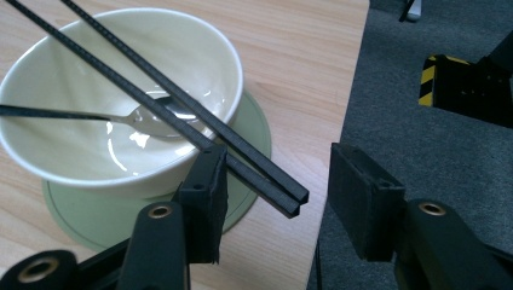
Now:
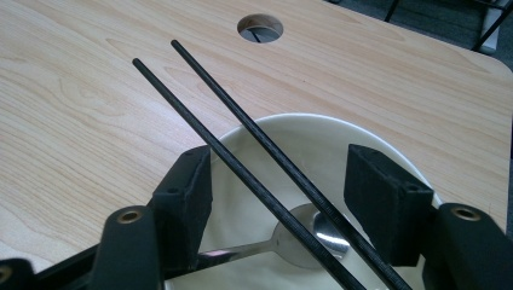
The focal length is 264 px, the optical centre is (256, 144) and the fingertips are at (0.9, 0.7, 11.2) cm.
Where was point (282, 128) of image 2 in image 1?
[124, 25]
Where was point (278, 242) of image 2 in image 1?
[135, 120]
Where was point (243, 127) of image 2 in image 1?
[82, 20]
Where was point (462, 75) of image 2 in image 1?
[328, 2]
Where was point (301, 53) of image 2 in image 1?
out of view
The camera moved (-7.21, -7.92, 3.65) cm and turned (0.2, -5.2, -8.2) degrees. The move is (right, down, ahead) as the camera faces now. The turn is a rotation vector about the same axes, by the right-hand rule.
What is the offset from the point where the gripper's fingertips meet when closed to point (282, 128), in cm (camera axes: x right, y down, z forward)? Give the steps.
Match in image 1: (124, 25)
Lens distortion: small
With the camera's turn undone = (124, 25) rotated by (-0.2, 5.2, 8.2) degrees = (170, 15)
Disparity in y = 15 - 128 = -113 px
Pixels from centre = 15 - 144 = -129 px
Depth = (focal length * move down - pixels from centre * move ahead) / disparity = (264 * (-7.92) - (-129) * 3.65) / (-113) = (-2090.88 - (-470.85)) / (-113) = -1620.03 / (-113) = 14.3 cm
Right of the camera = (x - centre x) * depth / focal length = (282 - 256) * 14.3 / 264 = 1.4 cm
Down from the camera = (y - centre y) * depth / focal length = (128 - 144) * 14.3 / 264 = -0.9 cm
From the fingertips = (right, down, depth) - fingertips = (1.4, -0.9, 14.3) - (0.9, 0.7, 11.2) = (0.5, -1.6, 3.1) cm
Between the fingers? no
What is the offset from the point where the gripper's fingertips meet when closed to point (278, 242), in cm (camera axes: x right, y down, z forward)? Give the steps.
Match in image 1: (135, 120)
Lens distortion: small
With the camera's turn undone = (135, 120) rotated by (-0.2, 5.2, 8.2) degrees = (167, 107)
Disparity in y = 107 - 242 = -135 px
Pixels from centre = 107 - 144 = -37 px
Depth = (focal length * move down - pixels from centre * move ahead) / disparity = (264 * (-7.92) - (-37) * 3.65) / (-135) = (-2090.88 - (-135.05)) / (-135) = -1955.83 / (-135) = 14.5 cm
Right of the camera = (x - centre x) * depth / focal length = (278 - 256) * 14.5 / 264 = 1.2 cm
Down from the camera = (y - centre y) * depth / focal length = (242 - 144) * 14.5 / 264 = 5.4 cm
From the fingertips = (right, down, depth) - fingertips = (1.2, 5.4, 14.5) - (0.9, 0.7, 11.2) = (0.3, 4.7, 3.3) cm
Between the fingers? no
